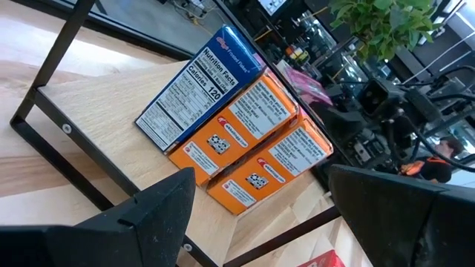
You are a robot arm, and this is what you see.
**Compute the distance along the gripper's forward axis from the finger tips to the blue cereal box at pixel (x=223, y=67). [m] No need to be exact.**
0.08 m.

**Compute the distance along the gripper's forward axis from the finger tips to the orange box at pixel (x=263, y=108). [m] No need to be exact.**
0.08 m.

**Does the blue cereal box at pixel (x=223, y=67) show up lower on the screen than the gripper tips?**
No.

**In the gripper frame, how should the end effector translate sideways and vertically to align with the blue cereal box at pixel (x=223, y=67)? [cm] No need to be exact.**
Left 2 cm and up 4 cm.

